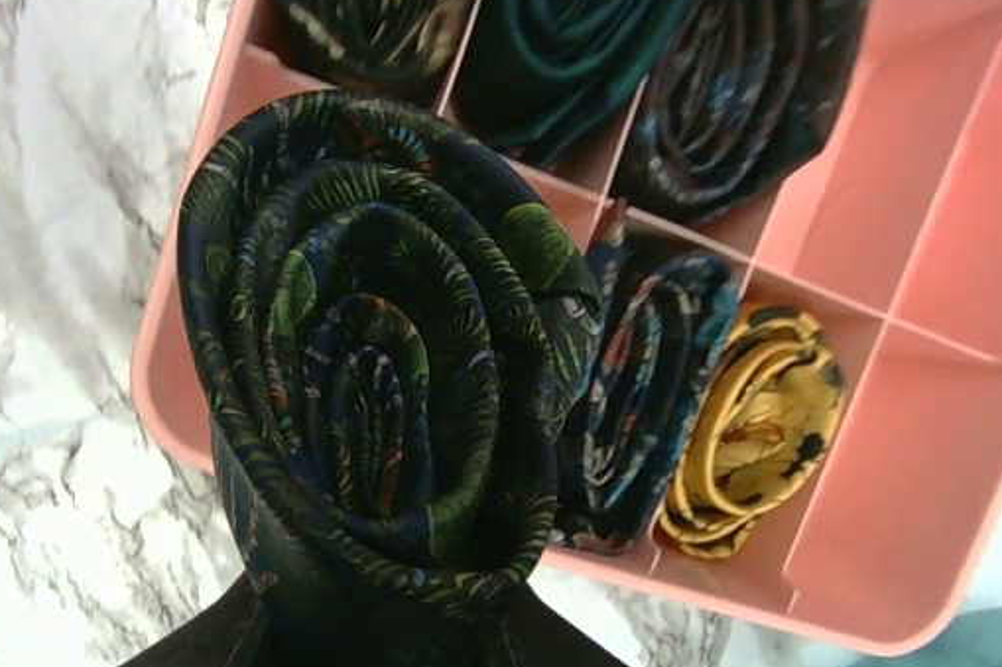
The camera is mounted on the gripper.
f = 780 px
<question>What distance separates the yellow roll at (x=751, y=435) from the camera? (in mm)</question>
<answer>276 millimeters</answer>
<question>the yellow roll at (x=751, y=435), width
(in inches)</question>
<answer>1.8 inches</answer>
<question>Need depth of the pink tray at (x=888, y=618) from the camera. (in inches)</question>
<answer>11.7 inches</answer>
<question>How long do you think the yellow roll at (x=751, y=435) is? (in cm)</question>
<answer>10.0 centimeters</answer>
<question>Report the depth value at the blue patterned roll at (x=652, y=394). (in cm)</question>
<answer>27.2 centimeters</answer>
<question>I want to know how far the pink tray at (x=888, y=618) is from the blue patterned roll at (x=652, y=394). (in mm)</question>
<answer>133 millimeters</answer>
